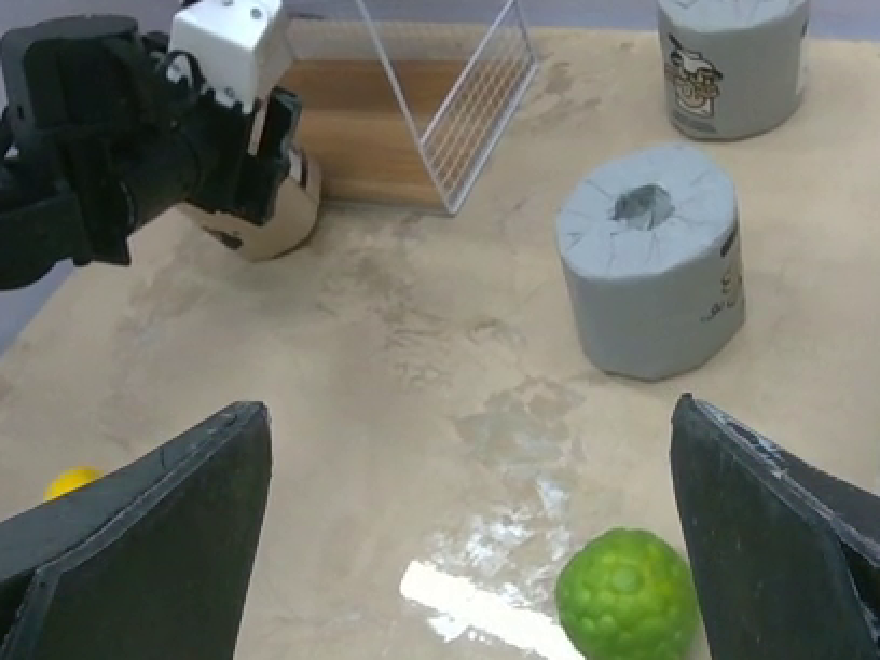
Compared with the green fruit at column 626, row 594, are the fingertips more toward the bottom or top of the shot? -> top
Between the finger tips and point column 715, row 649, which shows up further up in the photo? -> the finger tips
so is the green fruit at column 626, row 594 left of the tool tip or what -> no
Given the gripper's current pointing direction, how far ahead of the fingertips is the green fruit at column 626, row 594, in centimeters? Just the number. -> 7.9
